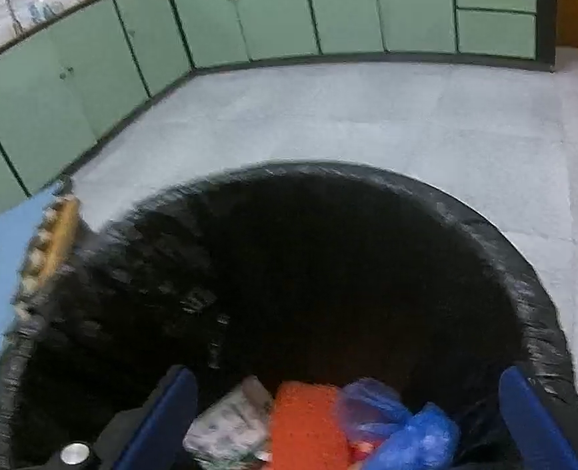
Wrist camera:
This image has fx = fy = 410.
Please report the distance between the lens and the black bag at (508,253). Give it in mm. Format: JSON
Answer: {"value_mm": 200}
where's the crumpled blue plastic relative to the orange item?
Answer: right next to it, on the right
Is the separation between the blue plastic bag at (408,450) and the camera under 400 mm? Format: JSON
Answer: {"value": true}
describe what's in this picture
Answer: A wrist or gripper camera looks into a round bin lined with black plastic, with a few colourful items at the bottom and pale green cabinets along a light floor behind.
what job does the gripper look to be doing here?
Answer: It seems to be dropping something into a trash bin or picking something out of it.
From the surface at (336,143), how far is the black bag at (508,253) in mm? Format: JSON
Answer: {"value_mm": 1245}
